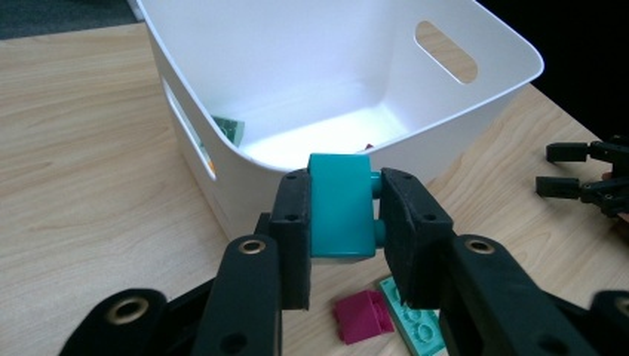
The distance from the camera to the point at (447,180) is 36 centimetres.
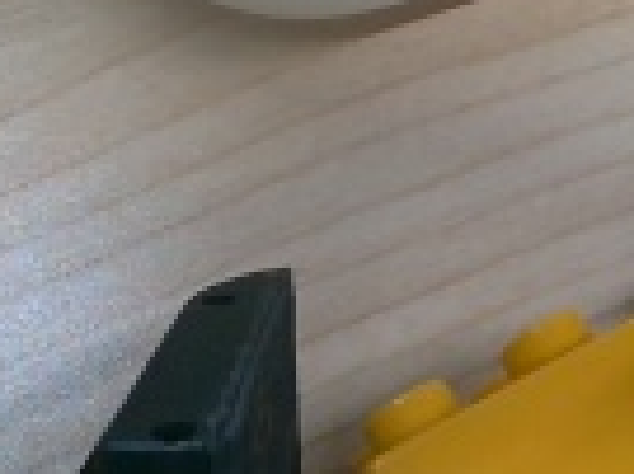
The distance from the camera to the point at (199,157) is 14 centimetres.
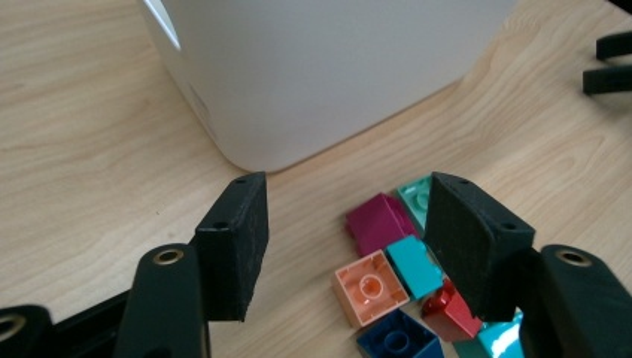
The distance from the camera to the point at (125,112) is 25 centimetres.
